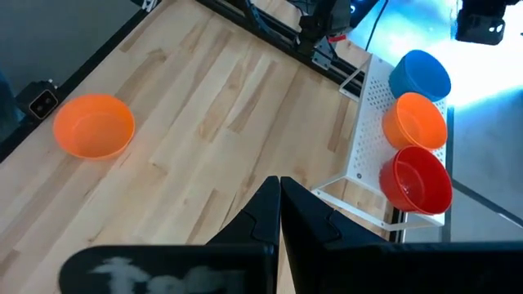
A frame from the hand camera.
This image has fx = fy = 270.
**Where is the top blue bowl seen at [420, 77] vertically in the frame compared to the red bowl seen at [414, 180], up or down?**
up

**left or right: which way should the red bowl seen at [414, 180] move to be centred horizontally in the shot?**
left

**The orange bowl seen at [93, 126] doesn't move. Which way, right or left, does the top blue bowl seen at [420, 77] need to travel in the image to reach it?**
left

**Is the top blue bowl seen at [420, 77] under 270 millimeters wide? Reply YES or NO.**
YES.

**In the image, going from the red bowl seen at [414, 180] to the orange bowl seen at [93, 126], is the direction up or down?**
up

